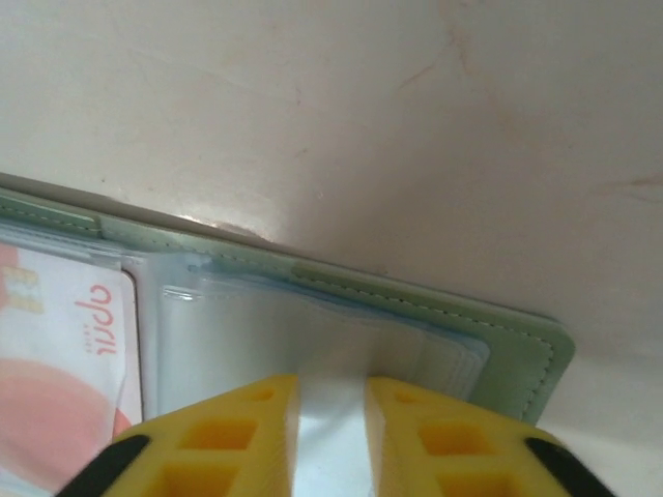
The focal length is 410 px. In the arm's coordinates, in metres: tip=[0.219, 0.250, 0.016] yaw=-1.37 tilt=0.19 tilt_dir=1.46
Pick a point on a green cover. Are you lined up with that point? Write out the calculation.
Green cover: at (530, 347)
Where the gripper would land: (338, 383)
Error right in the picture ≈ 0.040 m
Error up in the picture ≈ 0.016 m
Picture right, in the arm's axes = (cos(yaw), sin(yaw)) = (cos(-1.37), sin(-1.37)) = (0.199, -0.980)
Picture up, in the arm's axes = (-sin(yaw), cos(yaw)) = (0.980, 0.199)
Move = error right × picture right + error up × picture up = 0.040 × (0.199, -0.980) + 0.016 × (0.980, 0.199) = (0.024, -0.036) m
Target = tip + move = (0.219, 0.250) + (0.024, -0.036) = (0.243, 0.214) m
Distance to move = √(0.024² + (-0.036)²) = 0.043 m
Lined up (within 0.02 m)? 0.043 ≥ 0.02, so no
